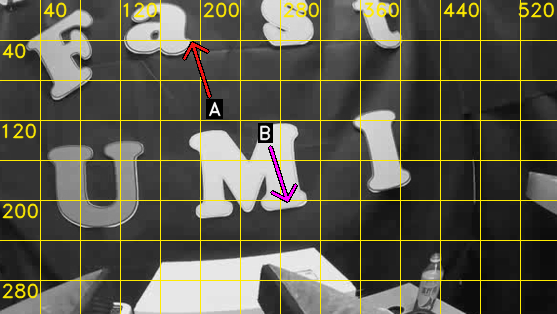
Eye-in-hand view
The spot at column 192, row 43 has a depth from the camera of 34 in.
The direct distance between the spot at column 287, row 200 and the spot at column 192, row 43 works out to 25 in.
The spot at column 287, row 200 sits 35 in from the camera.
